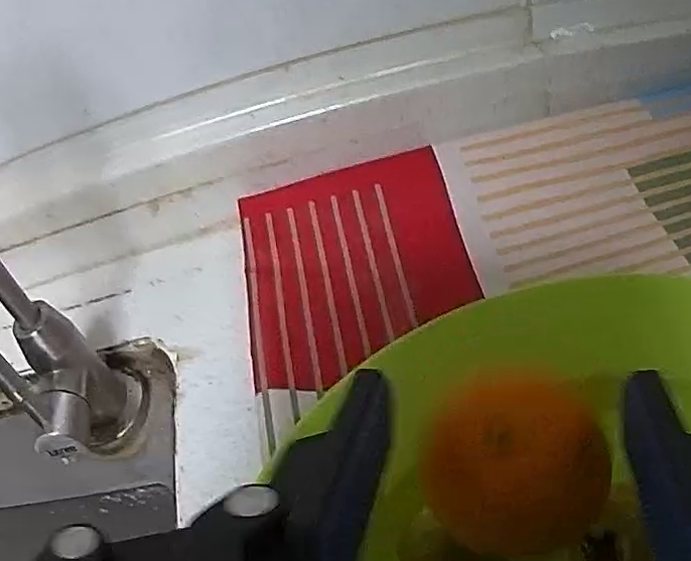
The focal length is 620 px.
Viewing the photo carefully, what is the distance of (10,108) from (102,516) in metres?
0.175

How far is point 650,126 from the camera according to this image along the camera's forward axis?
24.7 centimetres

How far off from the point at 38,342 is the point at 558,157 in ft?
0.730

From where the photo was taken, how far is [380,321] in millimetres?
220

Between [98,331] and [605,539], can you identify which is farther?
[98,331]

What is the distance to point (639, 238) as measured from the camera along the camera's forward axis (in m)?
0.218

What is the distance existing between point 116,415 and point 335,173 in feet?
0.457

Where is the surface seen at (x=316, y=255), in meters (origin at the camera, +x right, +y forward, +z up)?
(-0.011, 0.243, 0.010)

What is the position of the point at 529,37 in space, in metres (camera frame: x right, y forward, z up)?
(0.079, 0.252, 0.109)

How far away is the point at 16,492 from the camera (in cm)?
23.6

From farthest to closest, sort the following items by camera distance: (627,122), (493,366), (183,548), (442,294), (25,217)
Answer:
(25,217) → (627,122) → (442,294) → (493,366) → (183,548)

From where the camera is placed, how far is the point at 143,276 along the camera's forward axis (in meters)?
0.277

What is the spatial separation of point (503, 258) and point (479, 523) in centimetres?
14.3

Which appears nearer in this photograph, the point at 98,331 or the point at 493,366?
the point at 493,366

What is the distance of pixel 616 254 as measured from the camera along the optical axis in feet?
0.708

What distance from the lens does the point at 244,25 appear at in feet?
0.780

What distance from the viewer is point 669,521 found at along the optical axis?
7.3 cm
